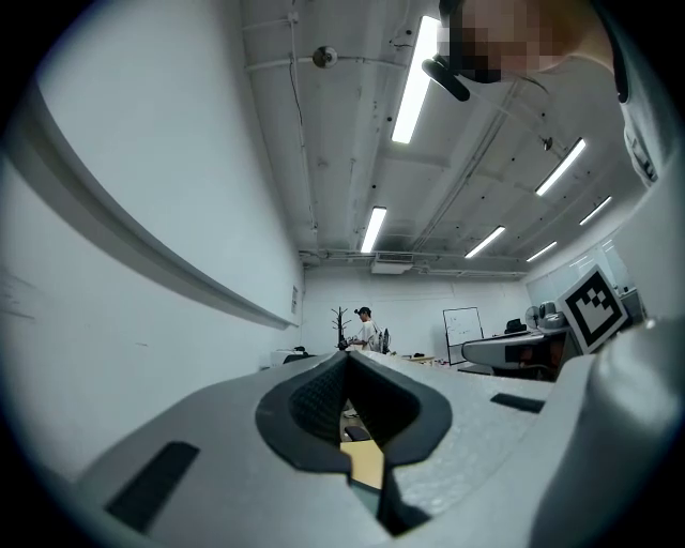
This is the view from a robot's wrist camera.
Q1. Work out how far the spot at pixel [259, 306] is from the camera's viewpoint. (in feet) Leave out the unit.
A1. 5.5

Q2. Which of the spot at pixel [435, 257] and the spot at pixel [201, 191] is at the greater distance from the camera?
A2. spot at pixel [435, 257]

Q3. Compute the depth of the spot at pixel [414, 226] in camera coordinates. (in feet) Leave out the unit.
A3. 11.3

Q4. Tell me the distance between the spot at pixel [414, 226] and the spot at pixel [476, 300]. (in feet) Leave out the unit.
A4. 11.2

